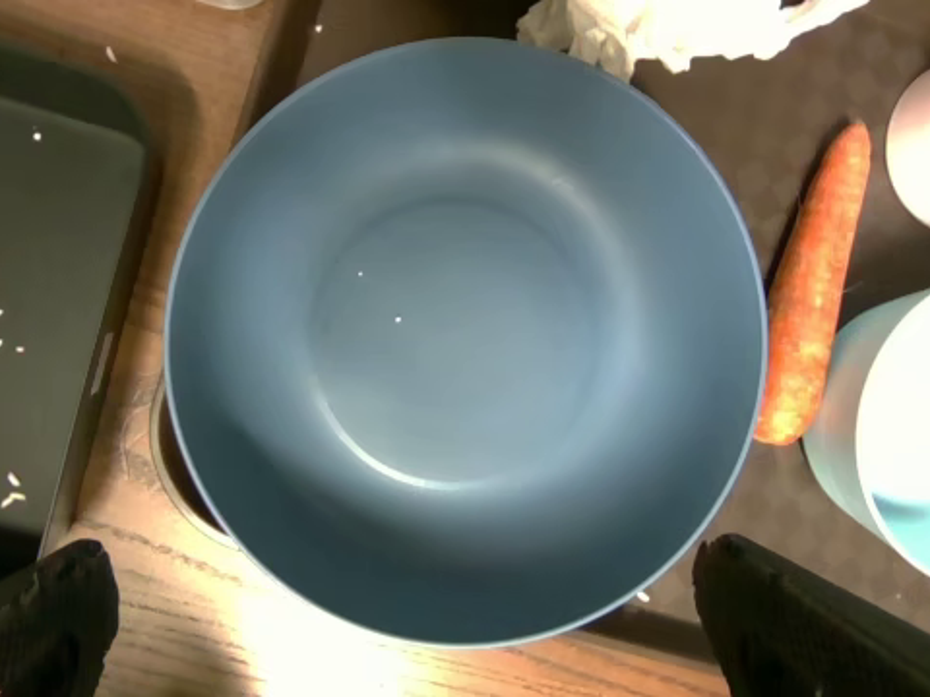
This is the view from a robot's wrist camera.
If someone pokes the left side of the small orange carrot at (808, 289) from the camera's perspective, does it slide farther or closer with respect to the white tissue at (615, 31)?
Farther
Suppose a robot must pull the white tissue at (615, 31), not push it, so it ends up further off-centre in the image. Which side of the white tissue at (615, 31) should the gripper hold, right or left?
Right
